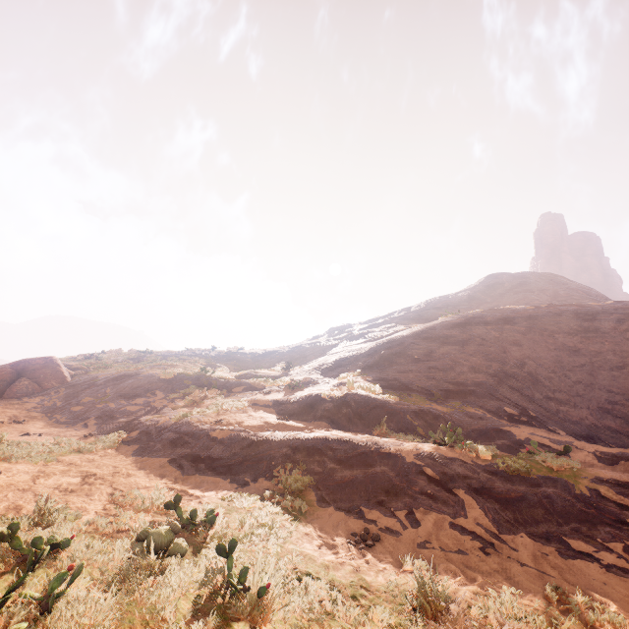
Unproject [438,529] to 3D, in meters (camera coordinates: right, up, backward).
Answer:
(1.98, -3.42, -5.01)

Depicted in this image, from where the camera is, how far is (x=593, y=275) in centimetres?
7044

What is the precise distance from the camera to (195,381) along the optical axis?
16.7 meters

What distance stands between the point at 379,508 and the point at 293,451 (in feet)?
8.46

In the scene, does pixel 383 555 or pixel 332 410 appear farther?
pixel 332 410

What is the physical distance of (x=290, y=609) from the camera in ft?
10.4

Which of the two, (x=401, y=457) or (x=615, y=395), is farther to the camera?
(x=615, y=395)

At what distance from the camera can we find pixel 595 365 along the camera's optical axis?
13.2 metres

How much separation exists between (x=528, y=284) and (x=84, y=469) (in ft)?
120

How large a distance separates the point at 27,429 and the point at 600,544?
1604 centimetres

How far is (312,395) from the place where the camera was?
1172cm

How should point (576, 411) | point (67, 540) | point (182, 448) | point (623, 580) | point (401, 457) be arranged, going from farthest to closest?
point (576, 411)
point (182, 448)
point (401, 457)
point (623, 580)
point (67, 540)

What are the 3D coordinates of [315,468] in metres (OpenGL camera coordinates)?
(0.03, -3.37, -6.89)

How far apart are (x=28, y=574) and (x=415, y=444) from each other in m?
6.58

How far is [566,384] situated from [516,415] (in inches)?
162

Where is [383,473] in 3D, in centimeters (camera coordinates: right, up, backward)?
(140, -320, -634)

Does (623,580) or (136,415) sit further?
(136,415)

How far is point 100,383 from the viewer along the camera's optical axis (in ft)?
56.8

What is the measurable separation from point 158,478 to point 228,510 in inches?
101

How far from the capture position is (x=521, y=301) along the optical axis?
27672 mm

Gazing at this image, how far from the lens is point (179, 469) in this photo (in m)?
7.62

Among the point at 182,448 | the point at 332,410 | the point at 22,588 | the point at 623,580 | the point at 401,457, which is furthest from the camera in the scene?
the point at 332,410

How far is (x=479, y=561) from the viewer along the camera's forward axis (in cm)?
434
